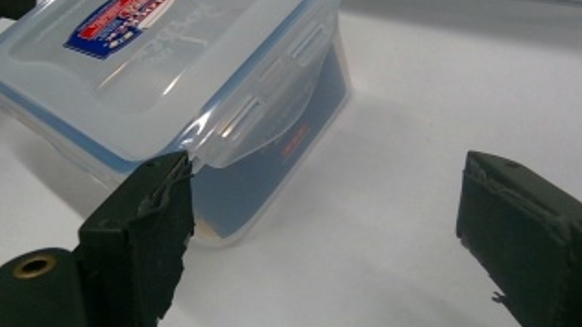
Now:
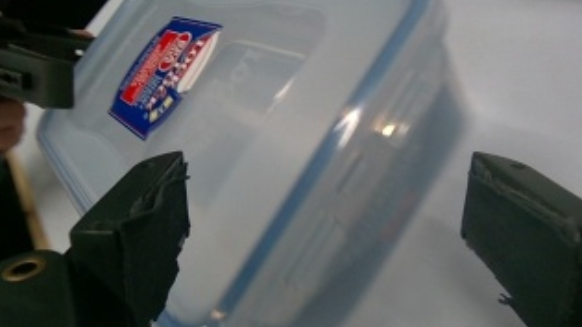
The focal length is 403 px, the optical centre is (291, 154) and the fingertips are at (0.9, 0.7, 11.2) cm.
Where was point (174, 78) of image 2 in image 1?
[134, 21]
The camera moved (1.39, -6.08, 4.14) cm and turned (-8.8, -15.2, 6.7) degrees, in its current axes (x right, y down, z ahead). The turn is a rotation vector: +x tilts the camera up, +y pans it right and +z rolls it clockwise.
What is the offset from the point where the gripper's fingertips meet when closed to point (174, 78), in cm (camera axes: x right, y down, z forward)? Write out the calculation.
In image 1: (134, 21)
Lens distortion: small
Corrected for the turn = (134, 21) rotated by (8.8, 15.2, -6.7) degrees = (225, -26)
Disparity in y = -26 - 78 = -104 px
Pixels from centre = -26 - 154 = -180 px
Depth = (focal length × move down - pixels from centre × move ahead) / disparity = (403 × (-6.08) - (-180) × 4.14) / (-104) = (-2450.24 - (-745.2)) / (-104) = -1705.04 / (-104) = 16.4 cm
Right of the camera = (x - centre x) × depth / focal length = (174 - 291) × 16.4 / 403 = -4.8 cm
Down from the camera = (y - centre y) × depth / focal length = (78 - 154) × 16.4 / 403 = -3.1 cm
From the fingertips = (right, down, depth) - fingertips = (-4.8, -3.1, 16.4) - (0.9, 0.7, 11.2) = (-5.7, -3.8, 5.2) cm
Between the fingers? no
